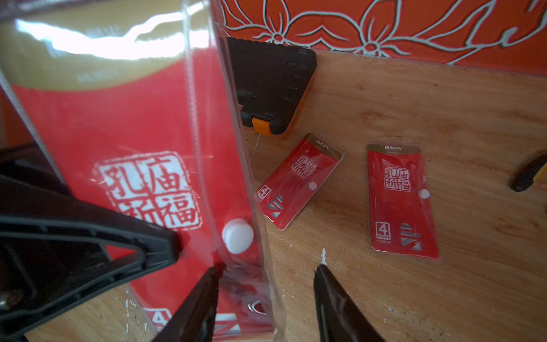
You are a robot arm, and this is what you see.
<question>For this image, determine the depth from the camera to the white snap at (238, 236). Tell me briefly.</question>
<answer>It's about 86 millimeters away.</answer>
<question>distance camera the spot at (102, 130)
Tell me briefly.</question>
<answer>Maybe 73 millimeters.</answer>
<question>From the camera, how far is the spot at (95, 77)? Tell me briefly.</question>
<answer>66 millimeters or so.</answer>
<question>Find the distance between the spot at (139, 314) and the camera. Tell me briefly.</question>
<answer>Around 292 millimeters.</answer>
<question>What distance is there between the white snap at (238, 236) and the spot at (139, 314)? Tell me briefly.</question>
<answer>approx 329 millimeters</answer>
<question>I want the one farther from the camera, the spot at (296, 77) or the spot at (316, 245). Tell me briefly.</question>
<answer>The spot at (296, 77), it's more distant.</answer>
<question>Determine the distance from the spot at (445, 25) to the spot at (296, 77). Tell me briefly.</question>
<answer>Estimated: 303 millimeters.</answer>
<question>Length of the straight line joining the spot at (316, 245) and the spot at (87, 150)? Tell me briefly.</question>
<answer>Roughly 281 millimeters in a straight line.</answer>
